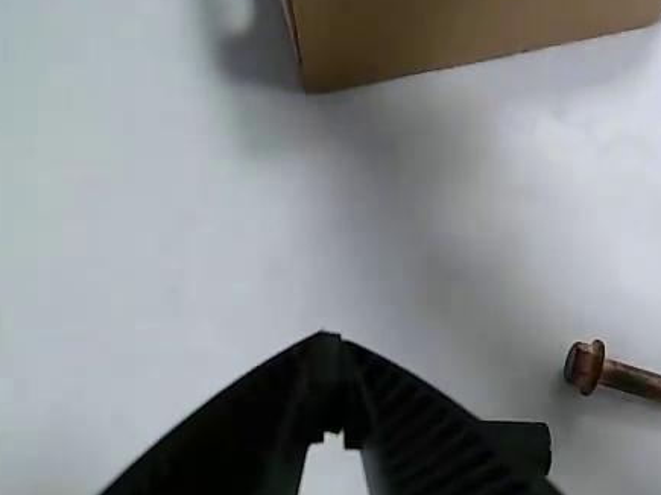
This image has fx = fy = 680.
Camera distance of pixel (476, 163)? 0.302 metres
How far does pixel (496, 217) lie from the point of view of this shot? 0.287 metres
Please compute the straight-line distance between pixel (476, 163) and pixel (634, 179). 0.069 metres
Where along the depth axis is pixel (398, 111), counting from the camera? 0.321 metres
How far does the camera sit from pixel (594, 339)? 0.256 metres
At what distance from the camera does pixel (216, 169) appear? 0.311 metres
